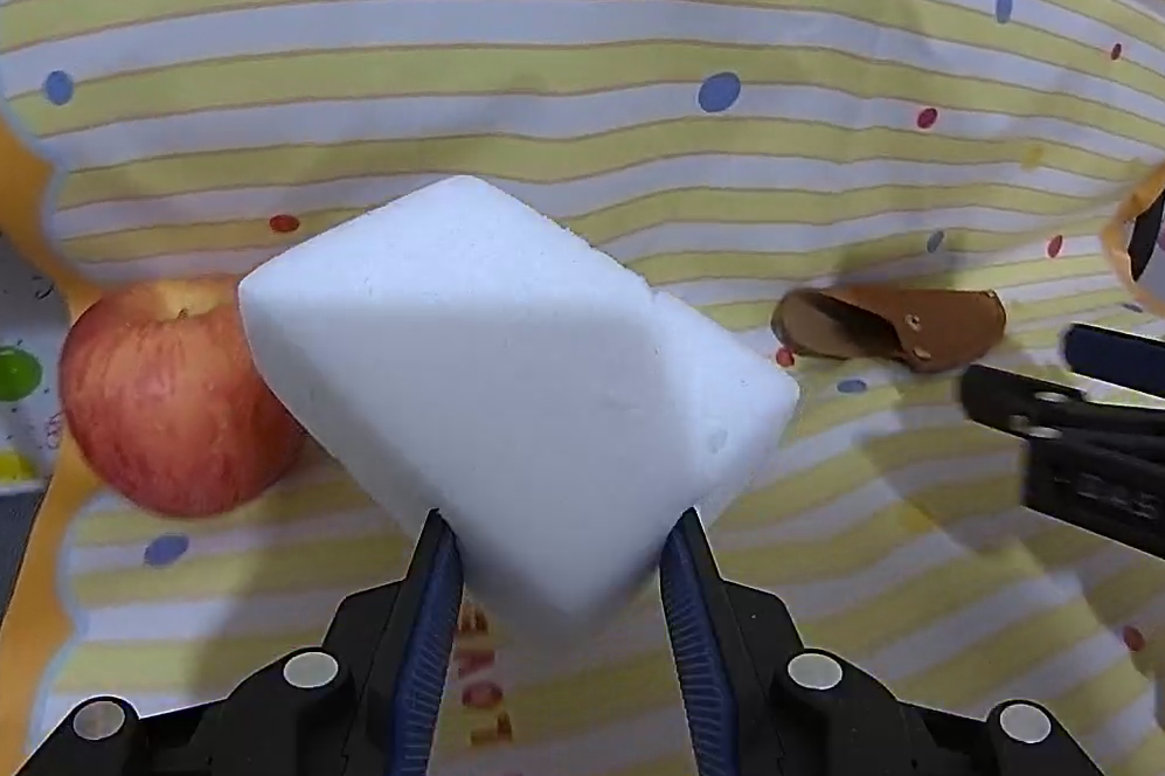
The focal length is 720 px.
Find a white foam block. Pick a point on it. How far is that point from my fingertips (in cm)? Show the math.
Where the fingertips would meet: at (556, 541), depth: about 13.1 cm
White foam block: at (506, 378), depth: about 11.2 cm
Forward = object depth - fingertip depth = 11.2 - 13.1 = -1.9 cm
Right of the fingertips: about -0.8 cm
Down from the fingertips: about -3.1 cm
Straight-line distance = sqrt(forward^2 + right^2 + down^2) = sqrt((-1.9)^2 + (-0.8)^2 + (-3.1)^2) = 3.7 cm
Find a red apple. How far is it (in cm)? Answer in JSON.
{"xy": [167, 401], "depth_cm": 16.8}
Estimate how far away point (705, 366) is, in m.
0.117
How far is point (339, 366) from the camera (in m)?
0.112
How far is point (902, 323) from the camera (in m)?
0.268
